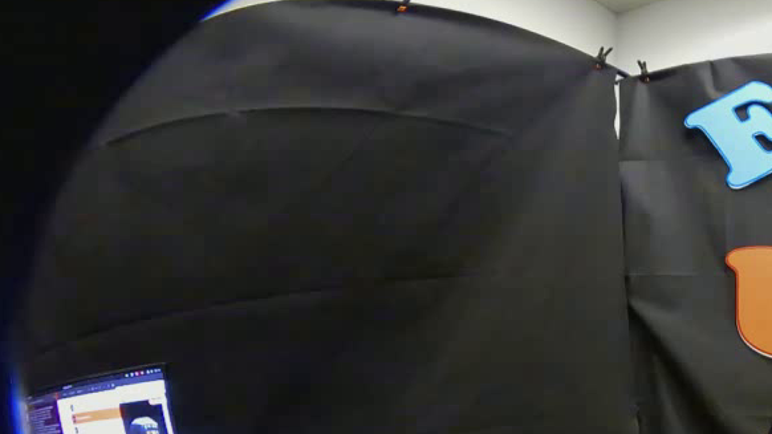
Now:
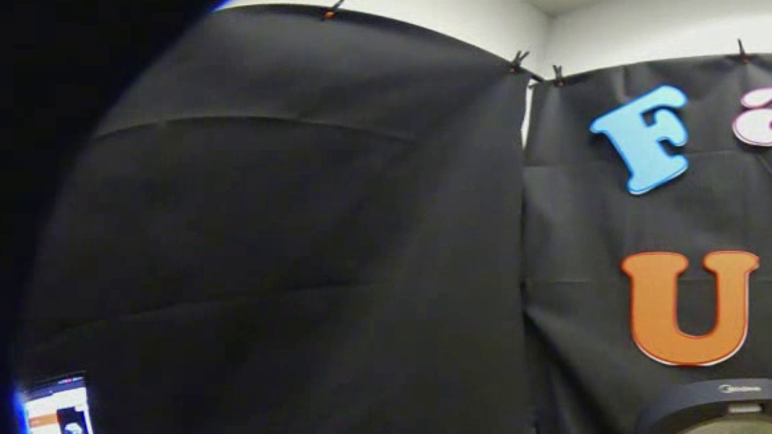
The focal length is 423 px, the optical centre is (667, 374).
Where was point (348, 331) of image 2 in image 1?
[452, 321]
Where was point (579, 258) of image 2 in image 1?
[681, 251]
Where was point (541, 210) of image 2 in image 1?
[641, 204]
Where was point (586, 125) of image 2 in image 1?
[680, 120]
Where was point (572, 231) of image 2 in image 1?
[674, 225]
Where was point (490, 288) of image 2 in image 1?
[594, 281]
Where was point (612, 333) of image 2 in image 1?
[716, 327]
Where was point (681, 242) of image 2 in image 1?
out of view
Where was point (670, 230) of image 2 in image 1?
out of view
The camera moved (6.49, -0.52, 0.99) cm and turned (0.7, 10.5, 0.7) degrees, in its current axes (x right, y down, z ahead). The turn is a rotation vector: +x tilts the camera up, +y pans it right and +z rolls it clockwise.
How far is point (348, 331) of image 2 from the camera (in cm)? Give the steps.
Match in image 1: (452, 321)
Lens distortion: too large to triangulate
Depth by eye ~ 60.4 cm
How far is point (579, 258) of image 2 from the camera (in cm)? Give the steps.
Match in image 1: (681, 251)
Lens distortion: too large to triangulate
Depth by eye ~ 97.7 cm
